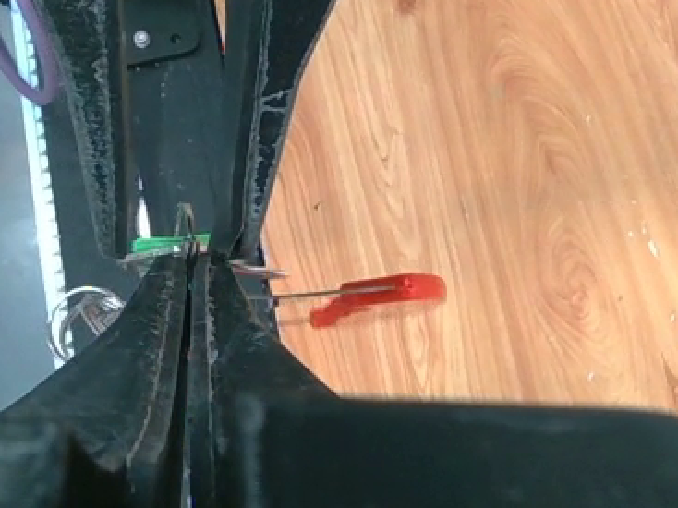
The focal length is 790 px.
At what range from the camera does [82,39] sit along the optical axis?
0.350ft

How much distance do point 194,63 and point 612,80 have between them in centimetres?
24.4

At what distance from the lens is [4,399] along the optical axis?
444 mm

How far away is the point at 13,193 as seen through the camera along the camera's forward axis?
0.460m

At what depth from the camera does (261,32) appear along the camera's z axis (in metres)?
0.114

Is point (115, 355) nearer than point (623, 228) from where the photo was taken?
Yes

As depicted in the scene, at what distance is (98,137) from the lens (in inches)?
4.67

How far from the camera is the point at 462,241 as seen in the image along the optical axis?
0.471m

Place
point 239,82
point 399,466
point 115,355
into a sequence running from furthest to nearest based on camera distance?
point 239,82 → point 115,355 → point 399,466

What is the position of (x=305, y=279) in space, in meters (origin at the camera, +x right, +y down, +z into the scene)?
(-0.021, 0.014, 0.464)

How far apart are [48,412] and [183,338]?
0.090 feet

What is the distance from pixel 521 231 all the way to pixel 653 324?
82 millimetres

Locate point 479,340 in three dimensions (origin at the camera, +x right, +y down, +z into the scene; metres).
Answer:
(0.074, 0.047, 0.464)

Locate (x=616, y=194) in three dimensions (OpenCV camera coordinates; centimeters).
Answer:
(15.1, -3.5, 47.8)

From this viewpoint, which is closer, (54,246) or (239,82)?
(239,82)

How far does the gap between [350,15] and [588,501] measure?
479 mm

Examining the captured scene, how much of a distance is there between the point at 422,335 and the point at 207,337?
1.207ft

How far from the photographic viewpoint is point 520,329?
46.5 centimetres

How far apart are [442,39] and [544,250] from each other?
136 mm

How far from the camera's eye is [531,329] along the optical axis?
0.466 m

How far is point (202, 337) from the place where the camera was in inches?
4.00

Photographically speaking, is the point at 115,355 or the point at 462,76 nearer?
the point at 115,355

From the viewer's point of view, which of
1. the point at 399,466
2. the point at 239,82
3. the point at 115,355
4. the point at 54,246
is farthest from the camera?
the point at 54,246
